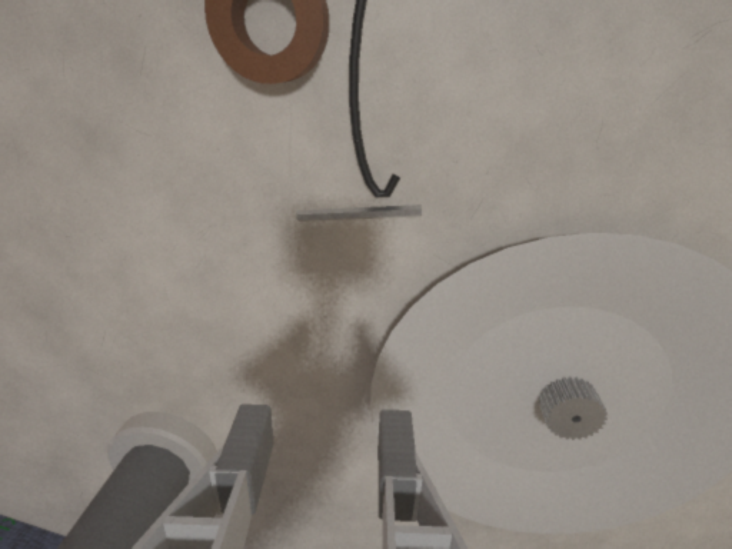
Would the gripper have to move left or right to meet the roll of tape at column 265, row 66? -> Looks like left.
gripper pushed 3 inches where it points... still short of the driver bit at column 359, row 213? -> Yes.
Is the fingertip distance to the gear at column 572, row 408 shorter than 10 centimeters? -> No.
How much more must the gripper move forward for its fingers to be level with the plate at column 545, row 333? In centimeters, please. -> Something like 14.9 centimeters.
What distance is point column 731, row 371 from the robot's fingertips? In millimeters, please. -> Looks like 288 millimeters.
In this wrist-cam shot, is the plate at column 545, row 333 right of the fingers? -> Yes.
